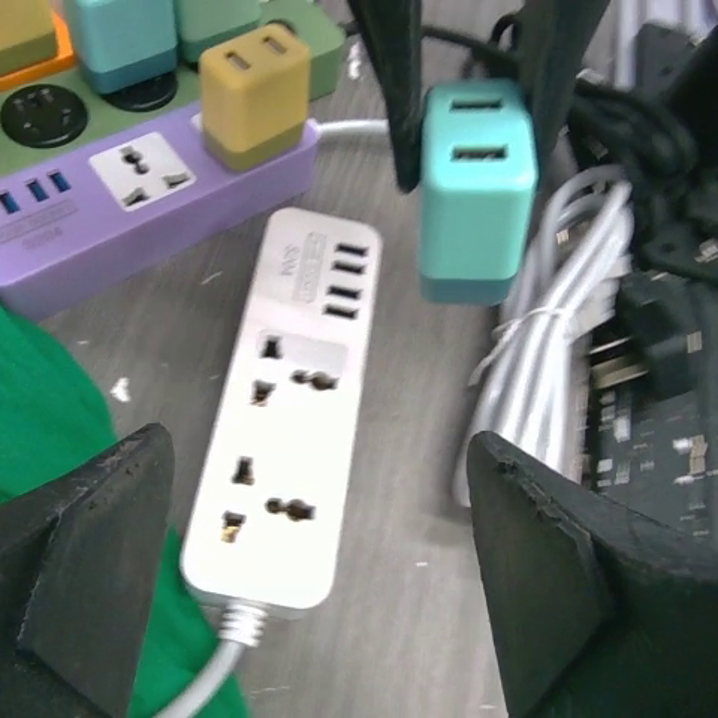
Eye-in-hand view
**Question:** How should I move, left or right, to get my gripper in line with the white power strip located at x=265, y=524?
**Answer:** Left.

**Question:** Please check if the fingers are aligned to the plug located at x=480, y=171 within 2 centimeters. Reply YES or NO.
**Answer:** NO.

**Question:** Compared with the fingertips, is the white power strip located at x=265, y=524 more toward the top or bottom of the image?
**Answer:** Bottom.

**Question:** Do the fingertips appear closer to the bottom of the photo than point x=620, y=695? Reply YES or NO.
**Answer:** NO.

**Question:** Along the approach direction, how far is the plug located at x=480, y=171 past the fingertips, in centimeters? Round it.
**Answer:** 5 centimeters.

